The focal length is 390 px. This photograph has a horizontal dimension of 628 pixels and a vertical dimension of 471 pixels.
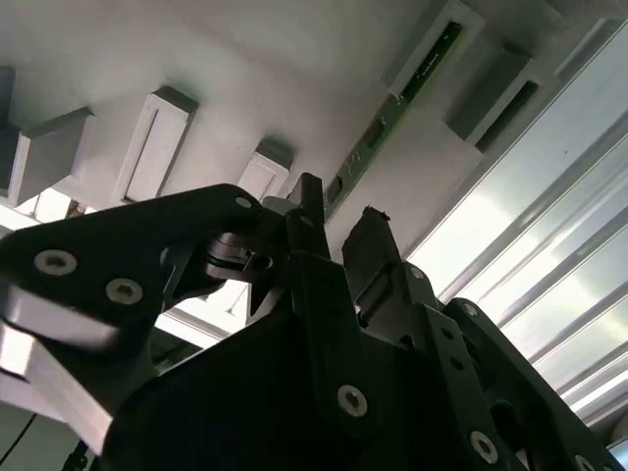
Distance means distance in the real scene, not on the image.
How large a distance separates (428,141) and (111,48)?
139 mm

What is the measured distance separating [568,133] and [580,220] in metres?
0.049

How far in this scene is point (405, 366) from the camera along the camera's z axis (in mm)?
87

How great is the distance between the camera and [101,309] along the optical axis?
0.210 ft

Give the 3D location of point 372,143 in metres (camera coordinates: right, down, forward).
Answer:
(0.025, -0.037, 0.161)

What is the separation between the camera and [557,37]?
14.9 cm

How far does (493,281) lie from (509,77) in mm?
119

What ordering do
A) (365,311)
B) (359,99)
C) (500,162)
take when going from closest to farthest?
(365,311) < (359,99) < (500,162)

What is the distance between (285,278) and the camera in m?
0.103

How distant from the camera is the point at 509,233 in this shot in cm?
20.3

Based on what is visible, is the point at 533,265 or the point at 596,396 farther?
the point at 596,396

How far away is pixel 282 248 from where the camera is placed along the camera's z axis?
0.110 meters

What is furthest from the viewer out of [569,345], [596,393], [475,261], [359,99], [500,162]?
[596,393]

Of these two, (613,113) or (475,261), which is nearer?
(613,113)

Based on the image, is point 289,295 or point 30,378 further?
point 289,295

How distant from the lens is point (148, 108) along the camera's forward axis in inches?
6.21

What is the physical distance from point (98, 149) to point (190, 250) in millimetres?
119

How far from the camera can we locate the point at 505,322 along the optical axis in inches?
9.21

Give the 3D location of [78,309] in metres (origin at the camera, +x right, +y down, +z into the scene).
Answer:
(-0.038, 0.012, 0.062)

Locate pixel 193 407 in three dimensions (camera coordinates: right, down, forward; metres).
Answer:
(-0.018, 0.027, 0.060)

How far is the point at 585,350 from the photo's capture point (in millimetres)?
243

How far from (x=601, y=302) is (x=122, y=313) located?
0.843 feet

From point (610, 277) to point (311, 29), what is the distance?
20.7 centimetres
